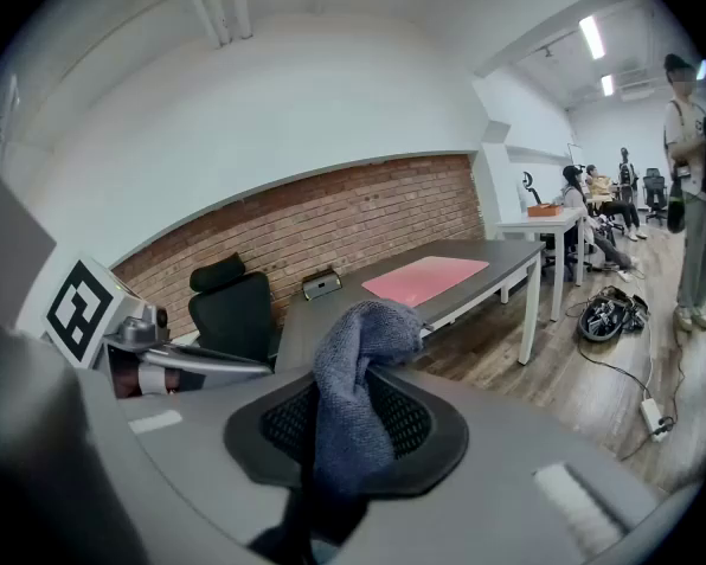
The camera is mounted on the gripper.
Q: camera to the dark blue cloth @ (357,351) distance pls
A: 10 cm from the camera.
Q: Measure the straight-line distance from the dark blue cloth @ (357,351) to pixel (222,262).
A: It's about 112 cm.
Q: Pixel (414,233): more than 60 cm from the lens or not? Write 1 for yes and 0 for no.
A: 1
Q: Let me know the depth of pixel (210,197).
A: 78 cm or so.
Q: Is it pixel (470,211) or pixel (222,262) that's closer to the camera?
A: Closer: pixel (222,262)
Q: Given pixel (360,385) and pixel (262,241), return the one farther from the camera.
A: It would be pixel (262,241).
